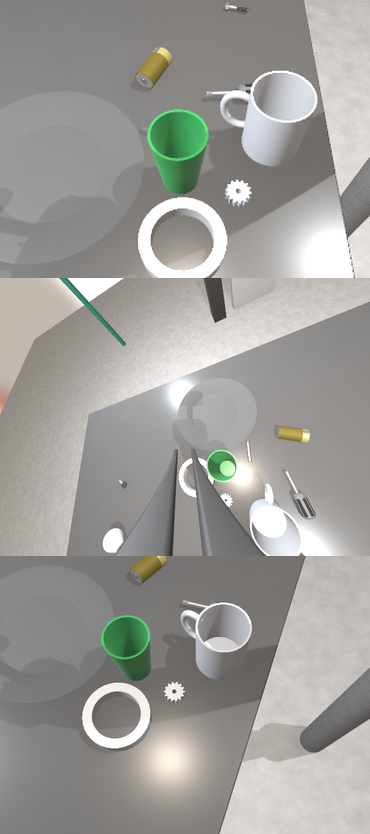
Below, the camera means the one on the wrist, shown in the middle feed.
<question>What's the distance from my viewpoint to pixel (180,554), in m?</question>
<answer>Pixel (180,554) sits about 0.387 meters away.</answer>
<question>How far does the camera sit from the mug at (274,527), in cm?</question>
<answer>Maybe 33.5 centimeters.</answer>
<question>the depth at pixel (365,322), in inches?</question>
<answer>16.7 inches from the camera.</answer>
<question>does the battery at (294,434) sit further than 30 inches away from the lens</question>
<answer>no</answer>
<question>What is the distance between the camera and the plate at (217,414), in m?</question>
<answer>That's 0.487 meters.</answer>
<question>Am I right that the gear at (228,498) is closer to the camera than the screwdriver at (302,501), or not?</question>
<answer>no</answer>
